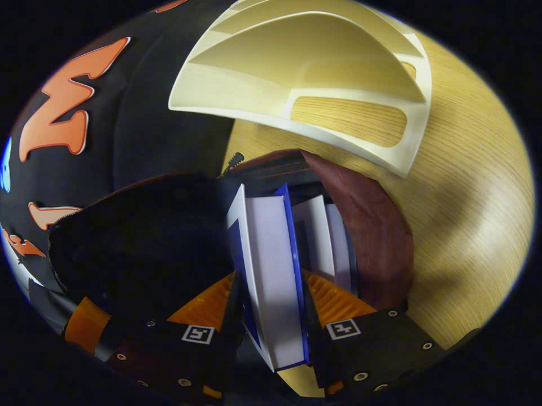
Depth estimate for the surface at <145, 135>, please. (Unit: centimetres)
approximately 28.6 cm
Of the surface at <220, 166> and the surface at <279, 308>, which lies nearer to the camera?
the surface at <279, 308>
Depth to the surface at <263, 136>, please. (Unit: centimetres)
approximately 31.5 cm
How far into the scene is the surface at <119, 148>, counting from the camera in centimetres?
approximately 26.2 cm
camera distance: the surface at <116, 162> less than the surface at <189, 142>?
yes
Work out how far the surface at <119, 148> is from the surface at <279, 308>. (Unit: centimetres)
approximately 40.6 cm
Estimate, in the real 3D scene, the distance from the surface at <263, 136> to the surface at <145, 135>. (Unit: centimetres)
approximately 24.2 cm
